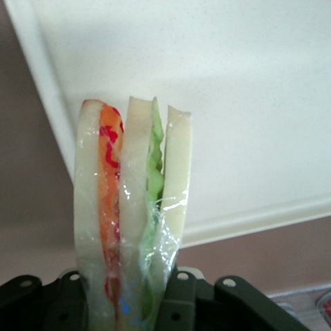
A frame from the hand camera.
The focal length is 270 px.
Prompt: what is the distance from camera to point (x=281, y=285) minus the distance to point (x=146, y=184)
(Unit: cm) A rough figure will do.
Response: 24 centimeters

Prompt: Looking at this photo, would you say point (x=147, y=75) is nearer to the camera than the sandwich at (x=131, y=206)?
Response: no

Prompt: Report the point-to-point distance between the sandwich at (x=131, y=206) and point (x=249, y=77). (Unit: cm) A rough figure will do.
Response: 14 centimeters

